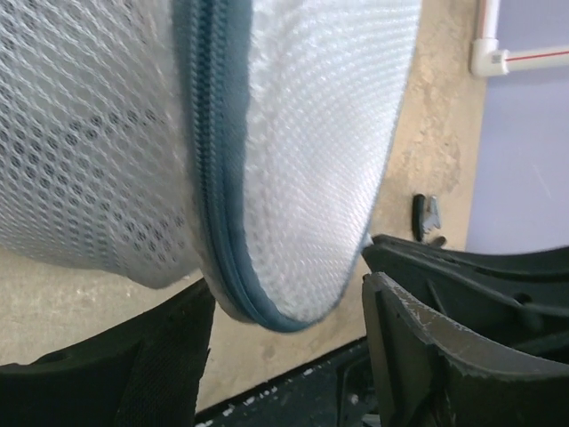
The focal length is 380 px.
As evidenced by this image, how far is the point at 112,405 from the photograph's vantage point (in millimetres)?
74

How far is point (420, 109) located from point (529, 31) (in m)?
0.320

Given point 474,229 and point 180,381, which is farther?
point 474,229

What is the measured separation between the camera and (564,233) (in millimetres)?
545

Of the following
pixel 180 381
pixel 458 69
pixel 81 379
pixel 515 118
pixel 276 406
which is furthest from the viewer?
pixel 515 118

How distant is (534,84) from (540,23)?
0.310 feet

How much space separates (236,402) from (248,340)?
4.6cm

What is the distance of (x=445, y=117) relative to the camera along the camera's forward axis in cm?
49.2

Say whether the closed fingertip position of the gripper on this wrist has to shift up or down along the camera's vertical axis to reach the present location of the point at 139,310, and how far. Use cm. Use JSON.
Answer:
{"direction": "down", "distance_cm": 2.9}

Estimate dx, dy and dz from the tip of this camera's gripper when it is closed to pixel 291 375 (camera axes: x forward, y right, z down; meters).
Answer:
(0.179, 0.002, 0.113)

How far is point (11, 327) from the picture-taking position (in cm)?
17.9

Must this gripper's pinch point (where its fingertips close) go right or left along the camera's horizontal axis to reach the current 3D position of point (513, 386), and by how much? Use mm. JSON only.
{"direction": "right", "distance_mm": 24}

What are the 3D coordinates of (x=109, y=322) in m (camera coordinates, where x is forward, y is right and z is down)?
(0.210, -0.093, 0.058)

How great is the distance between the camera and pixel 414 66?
412 mm

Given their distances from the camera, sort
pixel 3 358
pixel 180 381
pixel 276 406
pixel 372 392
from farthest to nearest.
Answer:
pixel 372 392 → pixel 276 406 → pixel 3 358 → pixel 180 381

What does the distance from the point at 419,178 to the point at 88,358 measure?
1.435 ft

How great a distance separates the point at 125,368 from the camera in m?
0.079

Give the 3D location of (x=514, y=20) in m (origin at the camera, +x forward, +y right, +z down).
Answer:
(0.591, 0.375, -0.314)

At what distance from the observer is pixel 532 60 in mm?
471

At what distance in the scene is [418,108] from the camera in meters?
0.429

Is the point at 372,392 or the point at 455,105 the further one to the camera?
the point at 455,105

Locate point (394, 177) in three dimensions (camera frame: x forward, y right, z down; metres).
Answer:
(0.412, 0.121, -0.039)

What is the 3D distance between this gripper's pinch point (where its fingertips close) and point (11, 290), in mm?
128

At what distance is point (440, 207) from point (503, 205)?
0.561ft

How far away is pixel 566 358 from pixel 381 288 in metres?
0.133

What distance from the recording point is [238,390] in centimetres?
28.6

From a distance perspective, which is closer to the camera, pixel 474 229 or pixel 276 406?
pixel 276 406
